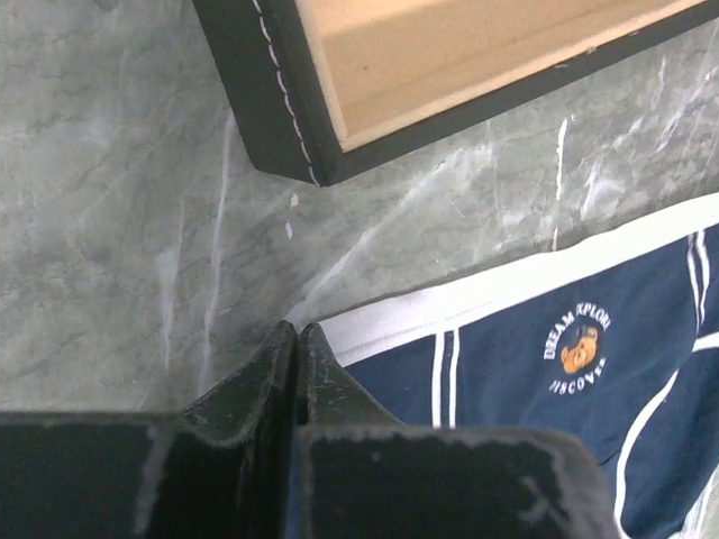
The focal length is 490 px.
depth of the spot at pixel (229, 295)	5.5 inches
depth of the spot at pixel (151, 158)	4.7 inches
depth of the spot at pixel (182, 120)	4.8 inches
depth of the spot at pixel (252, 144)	4.9 inches
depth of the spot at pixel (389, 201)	6.2 inches
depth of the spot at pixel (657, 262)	8.9 inches
